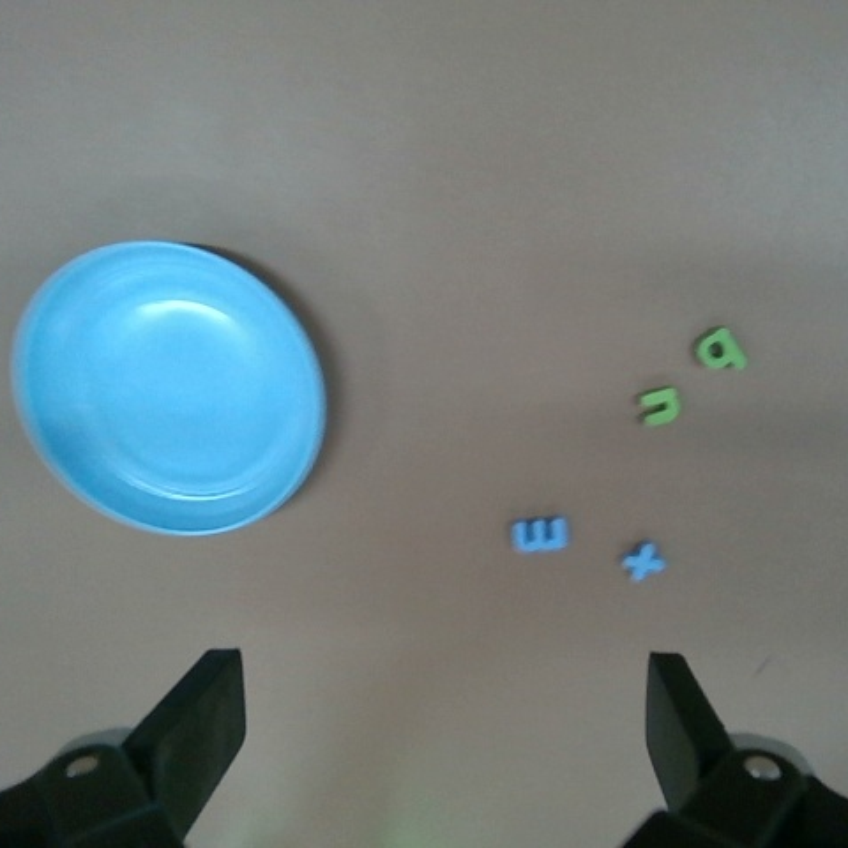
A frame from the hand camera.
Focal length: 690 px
> I'd like to know the width of the blue plate.
Roughly 0.202 meters.
> What is the distance between the camera and the blue plate?
Roughly 0.465 meters.
